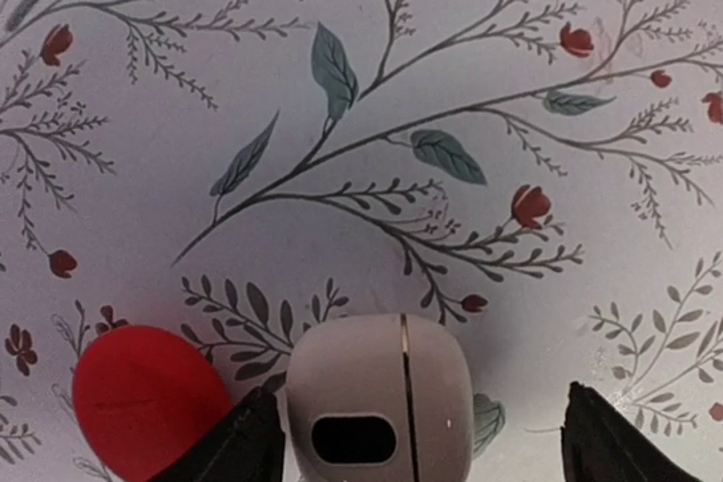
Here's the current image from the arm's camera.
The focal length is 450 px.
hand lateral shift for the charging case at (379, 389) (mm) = 9 to the left
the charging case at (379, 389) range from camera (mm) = 92
